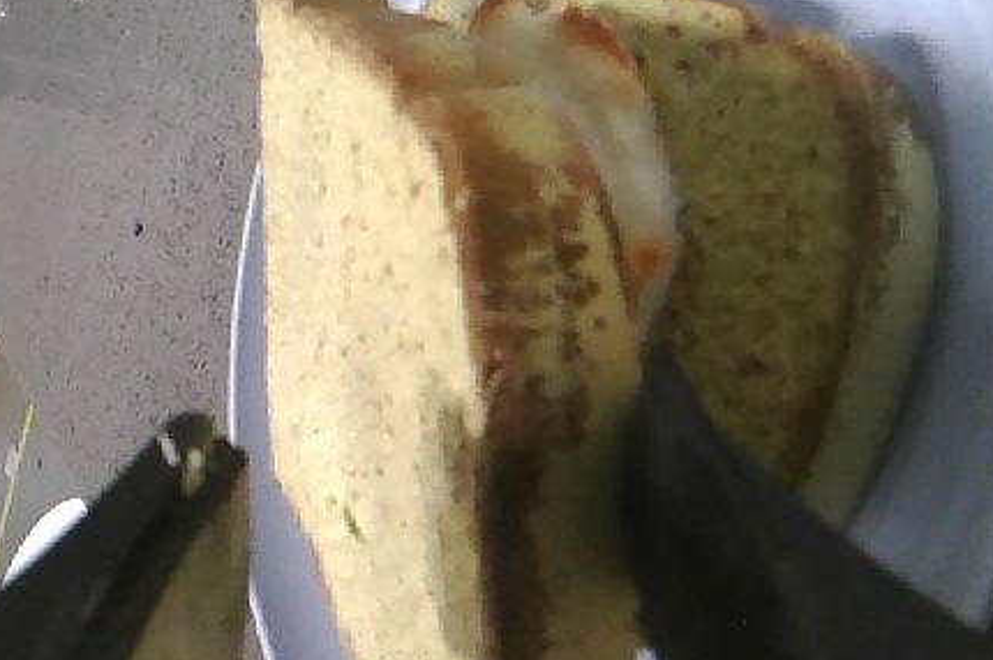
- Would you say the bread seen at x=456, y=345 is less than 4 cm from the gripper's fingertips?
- yes
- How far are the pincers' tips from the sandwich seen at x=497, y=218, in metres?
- 0.031 m
